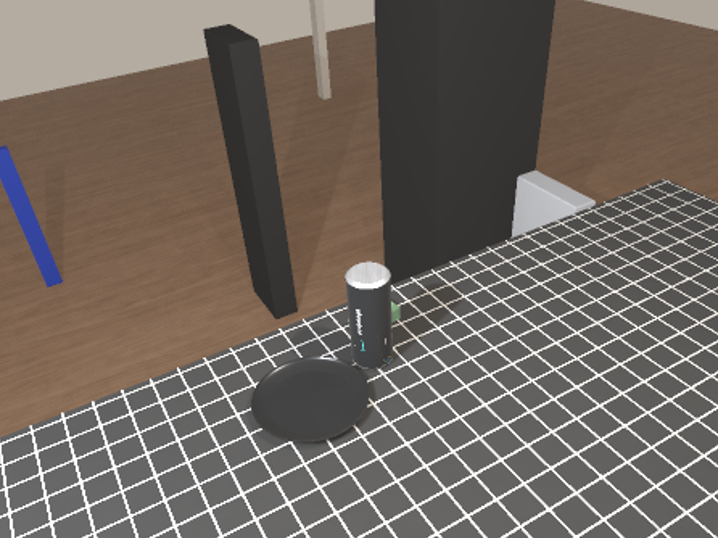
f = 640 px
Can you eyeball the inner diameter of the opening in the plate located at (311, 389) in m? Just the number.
0.14
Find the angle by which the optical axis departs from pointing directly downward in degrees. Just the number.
56
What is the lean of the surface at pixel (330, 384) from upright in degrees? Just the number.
90
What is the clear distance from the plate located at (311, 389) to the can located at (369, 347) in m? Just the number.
0.01
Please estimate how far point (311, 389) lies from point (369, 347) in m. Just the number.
0.09
